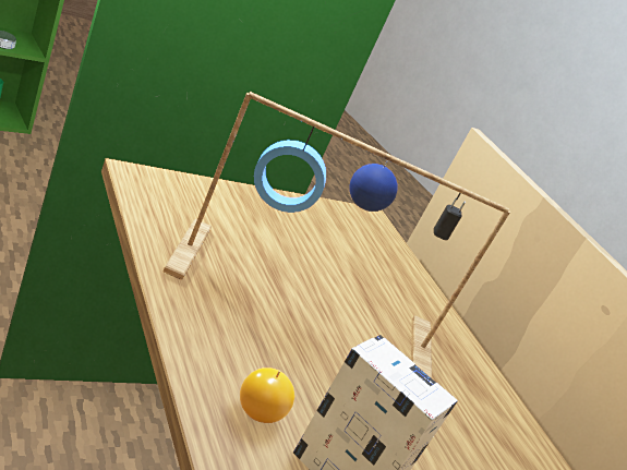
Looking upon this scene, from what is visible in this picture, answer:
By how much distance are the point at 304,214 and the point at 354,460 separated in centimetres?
64.6

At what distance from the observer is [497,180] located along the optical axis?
145.2 cm

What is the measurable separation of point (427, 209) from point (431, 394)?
33.99 inches

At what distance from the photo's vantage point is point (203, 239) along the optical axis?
1.167 meters

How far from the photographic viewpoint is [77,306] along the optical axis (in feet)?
5.998

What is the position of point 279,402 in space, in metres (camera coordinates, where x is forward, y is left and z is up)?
(0.872, 0.039, -0.193)

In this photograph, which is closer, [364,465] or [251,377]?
[364,465]

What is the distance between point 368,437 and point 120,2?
100.1 cm

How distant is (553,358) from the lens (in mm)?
1282

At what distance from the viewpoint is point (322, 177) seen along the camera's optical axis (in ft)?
3.488

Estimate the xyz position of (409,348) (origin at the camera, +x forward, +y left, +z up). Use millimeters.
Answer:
(1168, -147, -174)

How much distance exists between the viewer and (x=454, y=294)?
1.116 metres

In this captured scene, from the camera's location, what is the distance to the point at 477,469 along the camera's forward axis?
3.257ft

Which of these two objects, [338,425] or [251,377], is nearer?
[338,425]

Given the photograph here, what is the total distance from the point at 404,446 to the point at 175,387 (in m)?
0.280

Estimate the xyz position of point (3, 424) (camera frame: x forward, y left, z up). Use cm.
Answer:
(176.5, 72.7, -44.5)

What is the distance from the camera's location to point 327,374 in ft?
3.383

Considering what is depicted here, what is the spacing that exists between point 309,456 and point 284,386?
83 mm

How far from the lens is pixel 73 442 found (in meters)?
1.805

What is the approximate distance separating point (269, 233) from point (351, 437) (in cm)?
52.8
